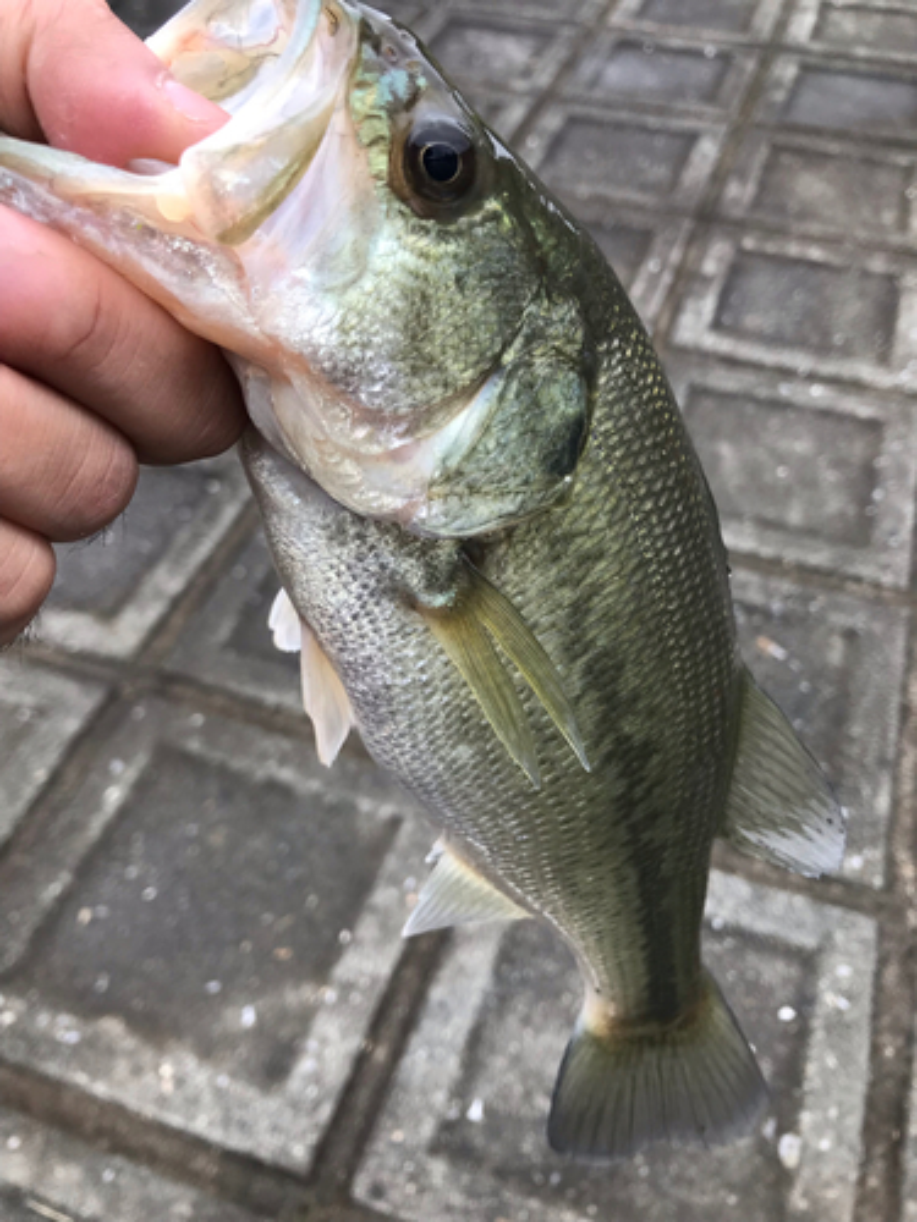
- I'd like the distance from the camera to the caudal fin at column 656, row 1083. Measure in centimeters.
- about 25.3 cm
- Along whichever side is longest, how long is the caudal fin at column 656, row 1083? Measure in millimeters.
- about 40 mm
